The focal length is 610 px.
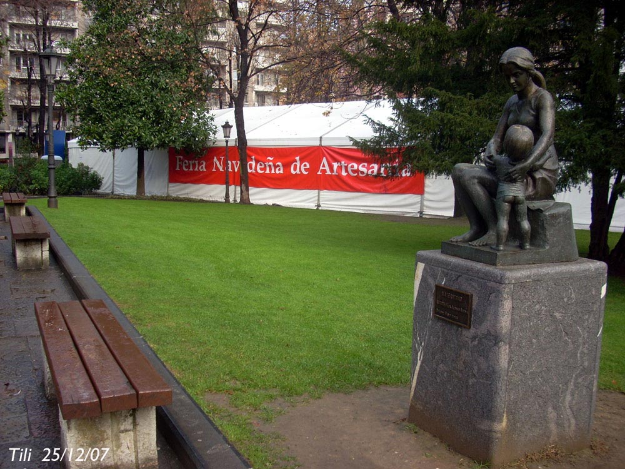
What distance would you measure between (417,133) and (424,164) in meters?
0.52

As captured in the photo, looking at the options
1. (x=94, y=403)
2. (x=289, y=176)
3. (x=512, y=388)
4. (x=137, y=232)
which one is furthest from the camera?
(x=289, y=176)

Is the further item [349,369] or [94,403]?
[349,369]

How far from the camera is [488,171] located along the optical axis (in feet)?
12.3

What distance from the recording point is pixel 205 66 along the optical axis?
24266mm

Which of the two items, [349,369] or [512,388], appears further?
[349,369]

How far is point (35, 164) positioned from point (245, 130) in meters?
9.02

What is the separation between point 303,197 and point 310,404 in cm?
1772

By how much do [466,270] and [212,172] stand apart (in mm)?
22191

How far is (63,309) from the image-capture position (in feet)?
14.6

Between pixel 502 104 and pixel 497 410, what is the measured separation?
6701mm

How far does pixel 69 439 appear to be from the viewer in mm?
3029

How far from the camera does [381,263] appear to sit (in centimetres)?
965

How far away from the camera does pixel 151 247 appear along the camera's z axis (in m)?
10.3

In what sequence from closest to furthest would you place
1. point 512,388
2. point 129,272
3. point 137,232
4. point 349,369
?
1. point 512,388
2. point 349,369
3. point 129,272
4. point 137,232

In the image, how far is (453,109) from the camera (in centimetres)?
938

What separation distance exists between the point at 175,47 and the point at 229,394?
20.1 meters

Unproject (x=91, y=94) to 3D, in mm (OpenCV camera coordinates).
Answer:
(-8604, -5440, 23734)

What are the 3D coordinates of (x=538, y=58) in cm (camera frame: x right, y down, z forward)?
(351, -273, 946)

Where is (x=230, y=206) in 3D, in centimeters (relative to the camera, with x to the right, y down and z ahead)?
(-290, -100, 2150)

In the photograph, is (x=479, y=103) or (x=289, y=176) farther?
(x=289, y=176)

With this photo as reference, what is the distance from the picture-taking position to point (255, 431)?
375 centimetres

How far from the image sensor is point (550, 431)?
3543 mm
